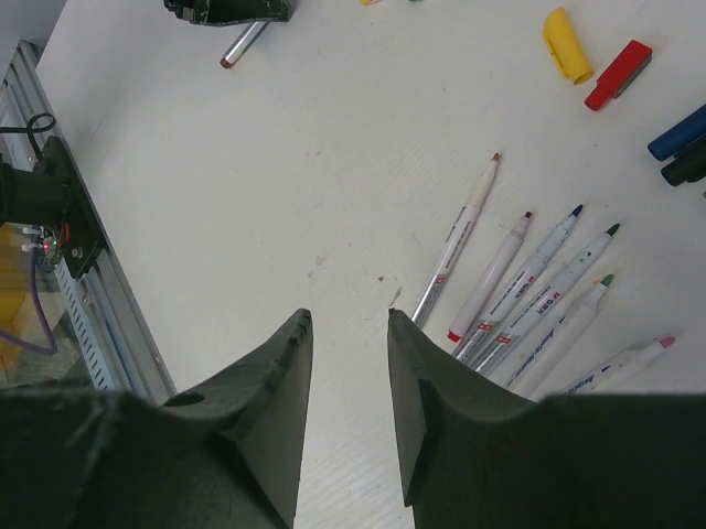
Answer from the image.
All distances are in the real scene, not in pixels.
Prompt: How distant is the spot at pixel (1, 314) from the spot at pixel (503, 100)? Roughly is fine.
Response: approximately 78 centimeters

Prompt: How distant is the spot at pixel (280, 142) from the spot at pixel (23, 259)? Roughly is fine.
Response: approximately 52 centimeters

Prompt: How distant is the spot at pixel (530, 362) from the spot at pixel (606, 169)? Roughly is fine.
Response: approximately 11 centimeters

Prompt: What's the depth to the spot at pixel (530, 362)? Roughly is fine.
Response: approximately 24 centimeters

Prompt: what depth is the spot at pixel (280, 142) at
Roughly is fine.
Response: approximately 35 centimeters

